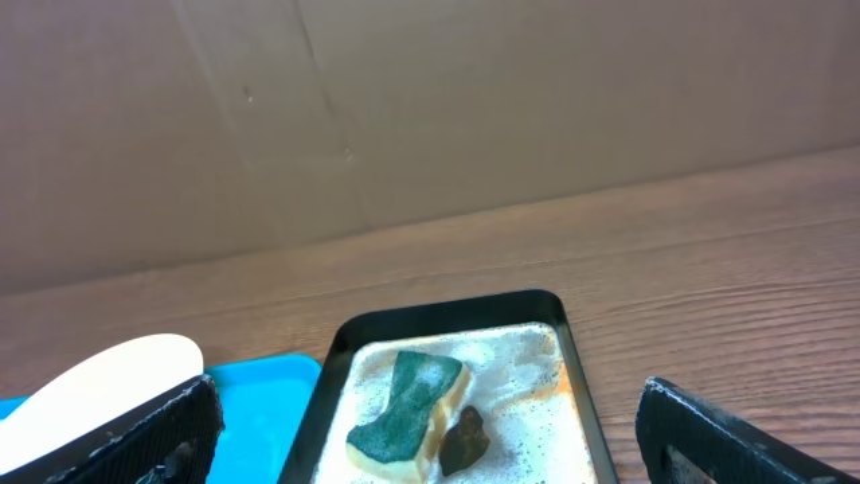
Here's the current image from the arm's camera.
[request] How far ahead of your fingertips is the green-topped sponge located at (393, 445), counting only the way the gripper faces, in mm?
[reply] 116 mm
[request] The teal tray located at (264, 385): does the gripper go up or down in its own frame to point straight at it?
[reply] down
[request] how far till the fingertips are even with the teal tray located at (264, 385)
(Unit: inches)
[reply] 8.9 in
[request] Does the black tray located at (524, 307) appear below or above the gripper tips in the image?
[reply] above
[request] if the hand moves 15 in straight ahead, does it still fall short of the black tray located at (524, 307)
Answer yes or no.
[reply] no
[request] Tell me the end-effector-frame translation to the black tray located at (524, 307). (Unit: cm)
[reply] right by 8.0 cm, down by 13.0 cm, forward by 23.6 cm
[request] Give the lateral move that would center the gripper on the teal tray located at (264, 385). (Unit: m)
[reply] left by 0.146 m
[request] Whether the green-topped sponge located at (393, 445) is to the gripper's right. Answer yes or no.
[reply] no
